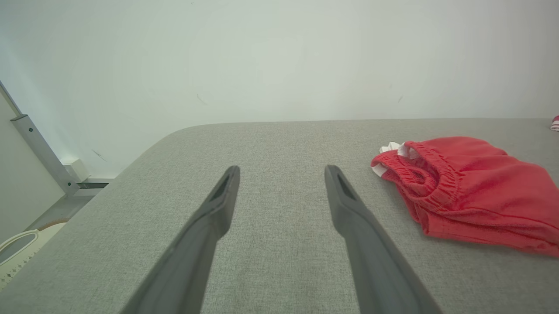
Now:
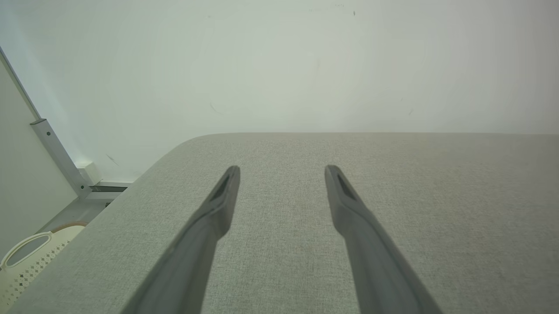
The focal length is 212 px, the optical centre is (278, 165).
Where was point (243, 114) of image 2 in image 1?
[230, 104]
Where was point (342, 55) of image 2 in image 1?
[329, 41]
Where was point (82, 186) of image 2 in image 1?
[69, 183]
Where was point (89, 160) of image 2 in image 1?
[75, 157]
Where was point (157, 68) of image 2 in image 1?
[140, 58]
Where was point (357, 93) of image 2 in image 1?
[345, 81]
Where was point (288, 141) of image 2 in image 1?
[275, 129]
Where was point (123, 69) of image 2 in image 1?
[105, 60]
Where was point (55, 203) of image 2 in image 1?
[42, 201]
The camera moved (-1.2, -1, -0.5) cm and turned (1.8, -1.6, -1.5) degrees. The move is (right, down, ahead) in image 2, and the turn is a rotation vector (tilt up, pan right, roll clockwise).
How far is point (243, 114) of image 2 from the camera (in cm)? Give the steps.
Same point in image 1: (230, 104)
Lens distortion: small
Corrected for the turn = (230, 104) rotated by (-1.8, 1.6, 1.5) degrees = (238, 110)
Parallax in x = 238 − 243 = -5 px, too small to triangulate
Depth by eye ≈ 66.8 cm
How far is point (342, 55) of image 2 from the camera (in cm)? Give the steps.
Same point in image 1: (329, 41)
Lens distortion: small
Corrected for the turn = (329, 41) rotated by (-1.8, 1.6, 1.5) degrees = (337, 50)
Parallax in x = 337 − 342 = -5 px, too small to triangulate
Depth by eye ≈ 55.3 cm
